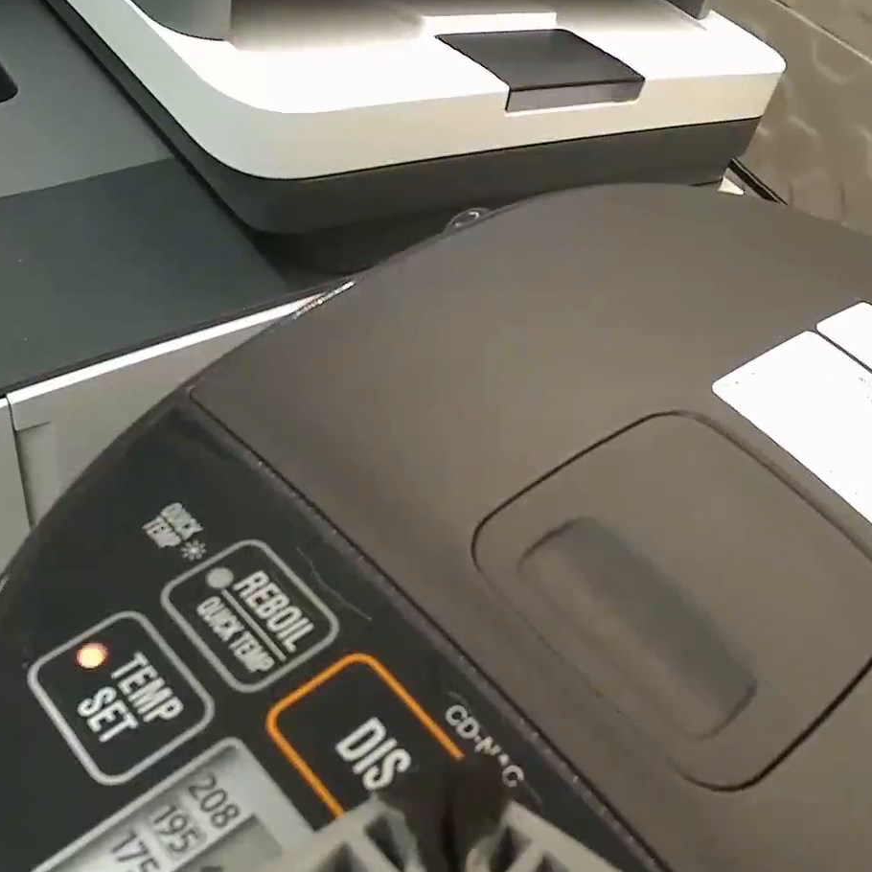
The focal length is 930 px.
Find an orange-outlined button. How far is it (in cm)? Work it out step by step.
Position in the image: (335, 703)
Opposite edges: (303, 777), (412, 697)
Size in pixels = √((412 − 303)² + (777 − 697)²) = 135 px
Real size ≈ 1.8 cm
Distance from the camera = focal length × real size / size in pixels = 930 × 1.8 / 135 = 12.4 cm
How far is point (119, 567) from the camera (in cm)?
13.6
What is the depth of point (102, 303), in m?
0.317
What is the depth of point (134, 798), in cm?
11.7
